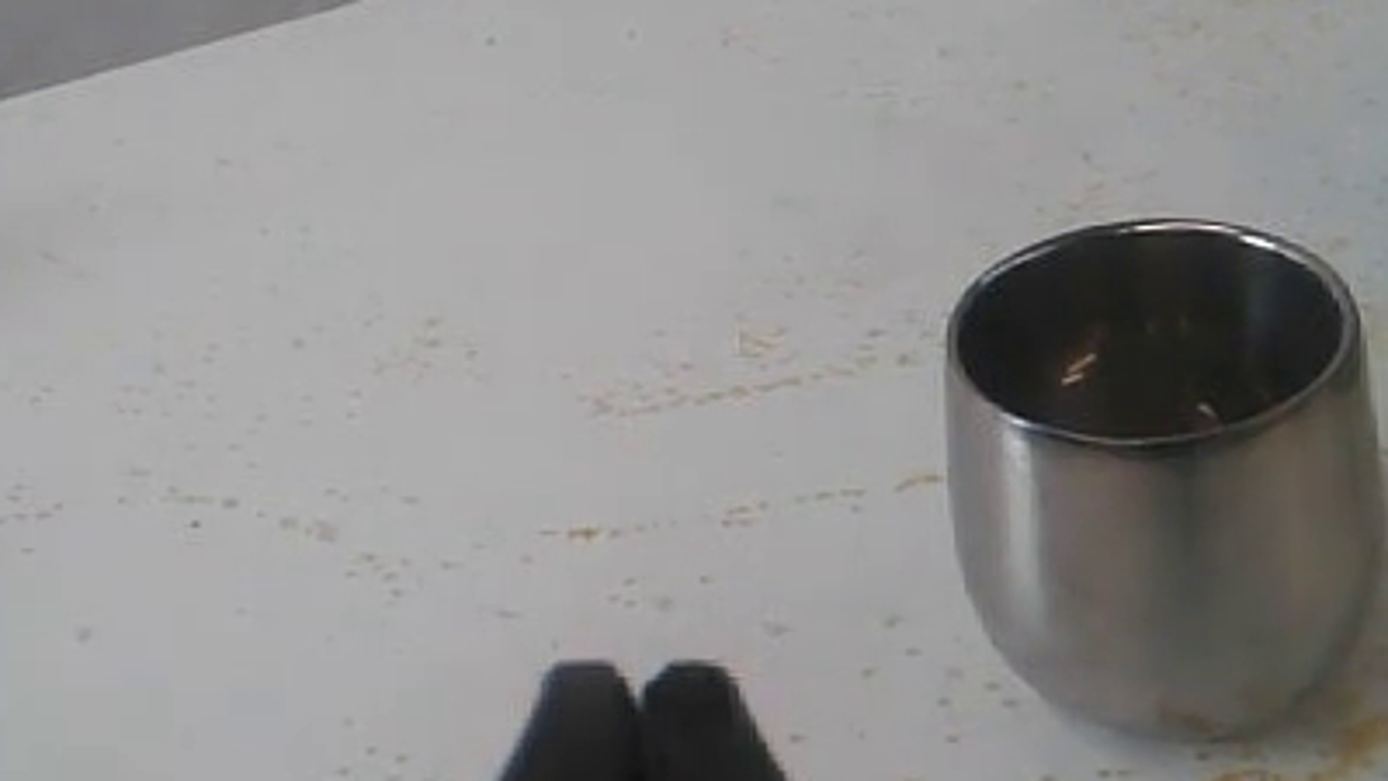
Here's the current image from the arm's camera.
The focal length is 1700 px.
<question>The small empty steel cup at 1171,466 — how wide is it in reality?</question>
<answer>It's about 2.8 inches across.</answer>
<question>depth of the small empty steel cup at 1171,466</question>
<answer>Estimated at 10.7 inches.</answer>
